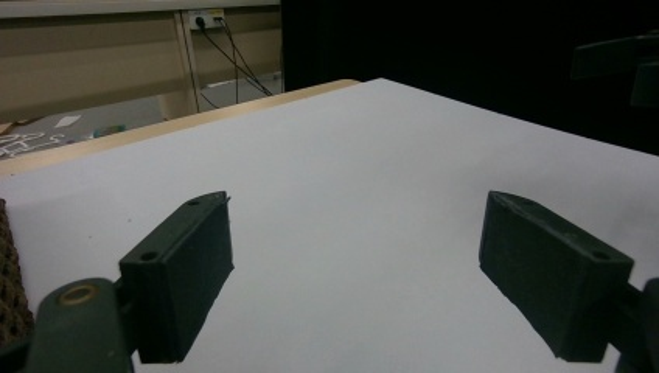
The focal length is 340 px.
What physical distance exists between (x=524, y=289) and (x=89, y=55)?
1.67m

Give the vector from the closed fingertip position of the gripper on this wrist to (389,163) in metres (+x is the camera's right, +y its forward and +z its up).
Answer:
(0.061, 0.282, 0.032)

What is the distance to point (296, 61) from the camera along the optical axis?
1513mm

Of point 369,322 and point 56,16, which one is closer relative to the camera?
point 369,322

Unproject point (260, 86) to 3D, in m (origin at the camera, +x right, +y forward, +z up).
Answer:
(-0.367, 1.827, 0.540)

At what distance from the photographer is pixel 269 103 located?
23.93 inches

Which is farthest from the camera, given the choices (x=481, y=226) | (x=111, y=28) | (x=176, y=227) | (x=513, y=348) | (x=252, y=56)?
(x=252, y=56)

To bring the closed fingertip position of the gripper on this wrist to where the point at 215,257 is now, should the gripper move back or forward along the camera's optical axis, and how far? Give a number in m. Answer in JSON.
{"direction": "back", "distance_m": 0.028}

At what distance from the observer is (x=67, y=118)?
1978 millimetres

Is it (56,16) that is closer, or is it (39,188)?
(39,188)

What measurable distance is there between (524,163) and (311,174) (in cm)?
25.8

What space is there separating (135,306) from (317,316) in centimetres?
16.8

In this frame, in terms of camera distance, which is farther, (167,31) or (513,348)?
(167,31)

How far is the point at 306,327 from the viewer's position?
21.1 centimetres

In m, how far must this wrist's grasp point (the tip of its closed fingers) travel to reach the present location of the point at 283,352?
0.13

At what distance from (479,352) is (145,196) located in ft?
1.00

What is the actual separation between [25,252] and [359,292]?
25.3 cm

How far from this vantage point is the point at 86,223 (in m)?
0.28

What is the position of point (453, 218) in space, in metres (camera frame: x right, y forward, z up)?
(0.116, 0.311, -0.030)

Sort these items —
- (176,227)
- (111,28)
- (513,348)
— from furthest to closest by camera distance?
(111,28)
(513,348)
(176,227)

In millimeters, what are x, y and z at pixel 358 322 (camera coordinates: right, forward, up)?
(19, 216, -88)

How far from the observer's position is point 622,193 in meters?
0.35

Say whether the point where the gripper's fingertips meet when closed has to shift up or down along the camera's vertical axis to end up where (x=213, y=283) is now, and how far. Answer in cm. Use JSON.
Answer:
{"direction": "down", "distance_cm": 1.8}

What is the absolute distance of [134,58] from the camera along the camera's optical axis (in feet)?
4.67

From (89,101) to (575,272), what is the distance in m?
1.73

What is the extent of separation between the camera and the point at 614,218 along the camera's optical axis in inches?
12.54

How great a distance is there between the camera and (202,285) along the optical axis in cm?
7.8
